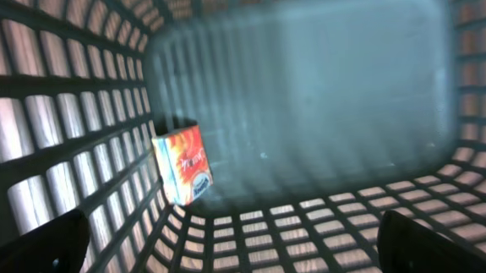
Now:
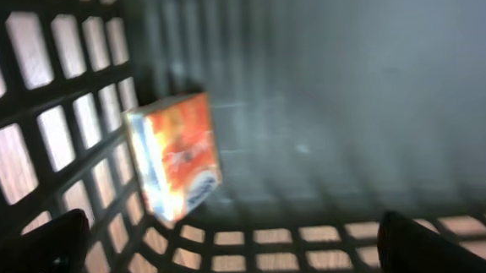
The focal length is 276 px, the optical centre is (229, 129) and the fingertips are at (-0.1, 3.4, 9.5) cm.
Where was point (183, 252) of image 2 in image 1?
[193, 229]
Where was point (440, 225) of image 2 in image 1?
[358, 194]
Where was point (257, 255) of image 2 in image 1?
[241, 226]
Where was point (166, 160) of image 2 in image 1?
[178, 164]
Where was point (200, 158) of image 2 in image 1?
[198, 165]
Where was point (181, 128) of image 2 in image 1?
[186, 145]
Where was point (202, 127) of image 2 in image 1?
[198, 145]
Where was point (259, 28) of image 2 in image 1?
[225, 84]
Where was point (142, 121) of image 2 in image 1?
[163, 141]
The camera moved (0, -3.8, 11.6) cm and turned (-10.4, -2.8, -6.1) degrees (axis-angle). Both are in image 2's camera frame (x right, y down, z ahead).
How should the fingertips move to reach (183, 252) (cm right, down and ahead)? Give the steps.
Same point in image 1: (193, 229)
Lens distortion: small
Without the rotation = (193, 229) rotated by (10.4, 2.8, 6.1) degrees = (201, 172)
Shift in y = 172 - 252 = -80 px
Pixels from centre = 172 - 129 = 43 px
Depth = (focal length * move down - pixels from centre * move ahead) / shift = (276 * (-3.8) - 43 * 11.6) / (-80) = (-1048.8 - 498.8) / (-80) = -1547.6 / (-80) = 19.3 cm
Right of the camera = (x - centre x) * depth / focal length = (183 - 229) * 19.3 / 276 = -3.2 cm
Down from the camera = (y - centre y) * depth / focal length = (252 - 129) * 19.3 / 276 = 8.6 cm
From the fingertips = (right, down, depth) - fingertips = (-3.2, 8.6, 19.3) - (-0.1, 3.4, 9.5) = (-3.1, 5.2, 9.8) cm
Between the fingers? no
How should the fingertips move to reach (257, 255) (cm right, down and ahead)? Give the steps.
Same point in image 1: (241, 226)
Lens distortion: small
Without the rotation = (241, 226) rotated by (10.4, 2.8, 6.1) degrees = (246, 174)
Shift in y = 174 - 255 = -81 px
Pixels from centre = 174 - 129 = 45 px
Depth = (focal length * move down - pixels from centre * move ahead) / shift = (276 * (-3.8) - 45 * 11.6) / (-81) = (-1048.8 - 522) / (-81) = -1570.8 / (-81) = 19.4 cm
Right of the camera = (x - centre x) * depth / focal length = (257 - 229) * 19.4 / 276 = 2.0 cm
Down from the camera = (y - centre y) * depth / focal length = (255 - 129) * 19.4 / 276 = 8.9 cm
From the fingertips = (right, down, depth) - fingertips = (2.0, 8.9, 19.4) - (-0.1, 3.4, 9.5) = (2.1, 5.5, 9.9) cm
Between the fingers? no
